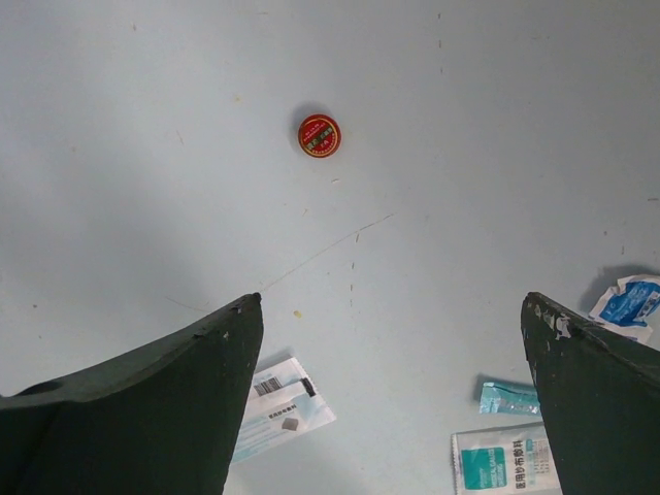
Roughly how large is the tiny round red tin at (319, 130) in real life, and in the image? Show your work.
Physical size ≈ 2.5 cm
Endpoints: (319, 114), (319, 157)
Apparent size = 157 - 114 = 43 px
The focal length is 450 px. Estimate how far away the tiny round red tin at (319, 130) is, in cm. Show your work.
Depth = focal length · physical size / apparent size = 450 · 2.5 / 43 = 26.2 cm
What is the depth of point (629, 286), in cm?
29.3
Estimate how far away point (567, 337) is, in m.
0.11
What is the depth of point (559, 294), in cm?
30.2
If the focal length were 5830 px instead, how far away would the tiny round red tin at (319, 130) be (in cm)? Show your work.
Depth = focal length · physical size / apparent size = 5830 · 2.5 / 43 = 339.0 cm
